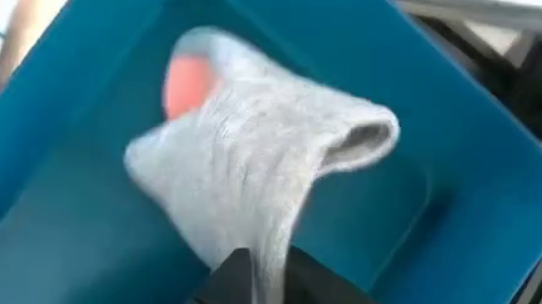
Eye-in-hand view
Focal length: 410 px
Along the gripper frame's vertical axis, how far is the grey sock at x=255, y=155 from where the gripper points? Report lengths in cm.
2.8 cm up
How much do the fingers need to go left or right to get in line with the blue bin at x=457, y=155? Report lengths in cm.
9.5 cm to the right
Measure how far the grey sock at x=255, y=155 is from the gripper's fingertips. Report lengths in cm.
3.1 cm
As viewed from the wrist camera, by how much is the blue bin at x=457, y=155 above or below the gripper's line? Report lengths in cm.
0.9 cm up
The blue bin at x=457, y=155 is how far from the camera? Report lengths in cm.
19.0 cm
